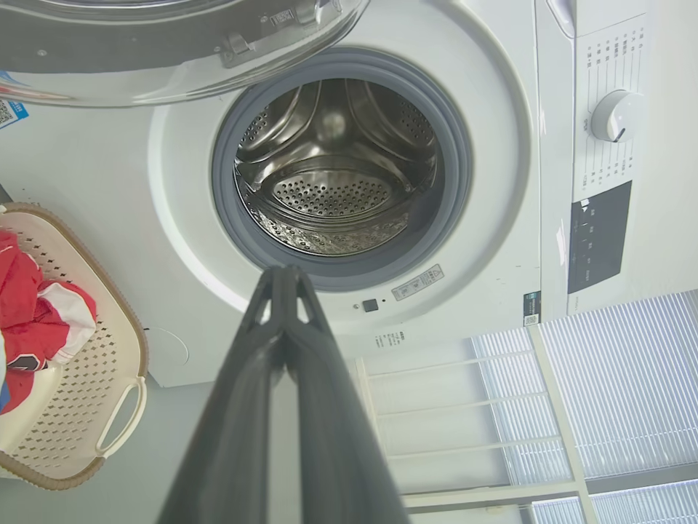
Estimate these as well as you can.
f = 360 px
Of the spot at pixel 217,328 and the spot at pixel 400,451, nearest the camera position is the spot at pixel 217,328.
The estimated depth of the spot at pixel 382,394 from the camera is 200.0 cm.
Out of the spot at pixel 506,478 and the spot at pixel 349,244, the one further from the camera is the spot at pixel 506,478.
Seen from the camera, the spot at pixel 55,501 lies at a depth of 44.7 cm.
